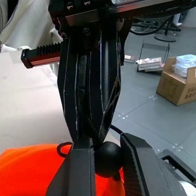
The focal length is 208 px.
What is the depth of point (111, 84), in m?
0.108
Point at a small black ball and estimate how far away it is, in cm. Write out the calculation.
Location: (107, 156)
Opposite edges: (108, 141), (108, 177)
Apparent size = 177 - 141 = 36 px
True size ~ 1.7 cm
Distance from the camera = focal length * true size / apparent size = 208 * 1.7 / 36 = 9.8 cm
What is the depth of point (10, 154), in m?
0.245
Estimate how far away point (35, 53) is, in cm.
18.2
